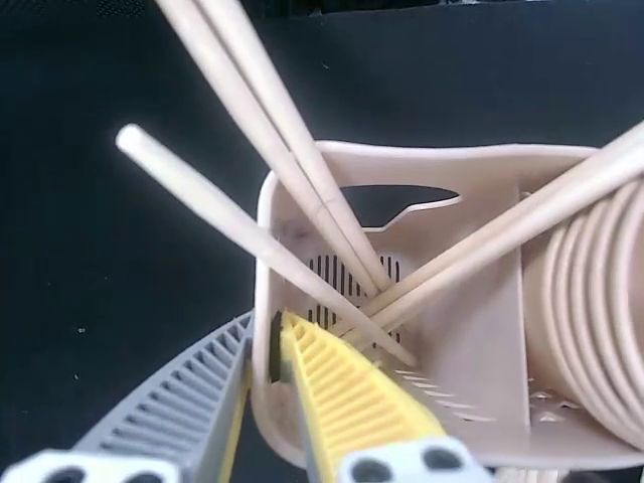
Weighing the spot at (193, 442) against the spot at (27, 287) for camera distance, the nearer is the spot at (193, 442).
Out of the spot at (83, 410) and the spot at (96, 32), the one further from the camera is the spot at (96, 32).
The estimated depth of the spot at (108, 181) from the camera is 26.8 centimeters.
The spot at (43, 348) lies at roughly 25.0 centimeters from the camera.
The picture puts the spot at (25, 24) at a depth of 28.6 centimeters.
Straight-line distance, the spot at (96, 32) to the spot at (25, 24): 4.5 centimeters.
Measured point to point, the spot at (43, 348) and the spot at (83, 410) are 4.0 centimeters apart.
